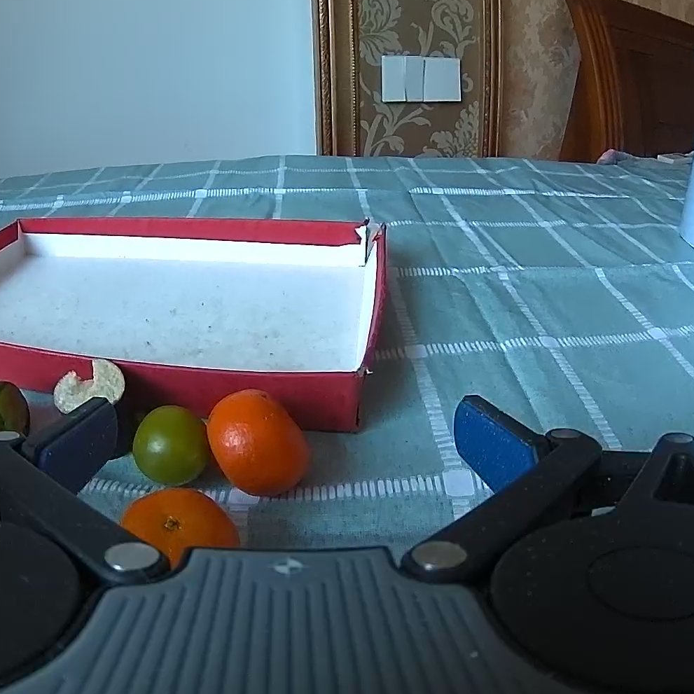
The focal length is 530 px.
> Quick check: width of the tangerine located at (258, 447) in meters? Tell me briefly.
The tangerine located at (258, 447): about 0.034 metres.
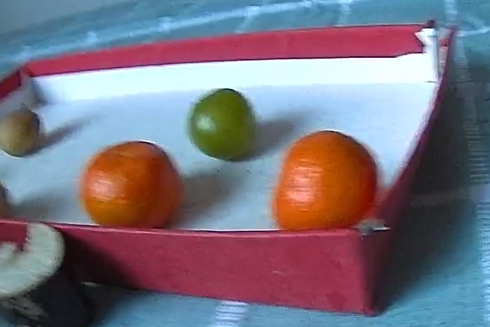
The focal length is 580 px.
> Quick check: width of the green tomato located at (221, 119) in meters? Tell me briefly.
The green tomato located at (221, 119): about 0.033 metres.
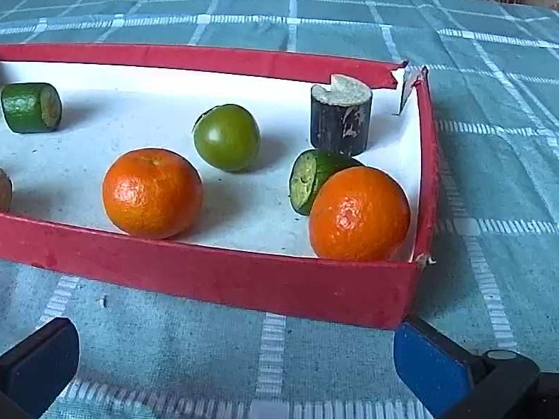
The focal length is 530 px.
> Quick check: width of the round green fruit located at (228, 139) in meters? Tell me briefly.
The round green fruit located at (228, 139): about 0.034 metres.
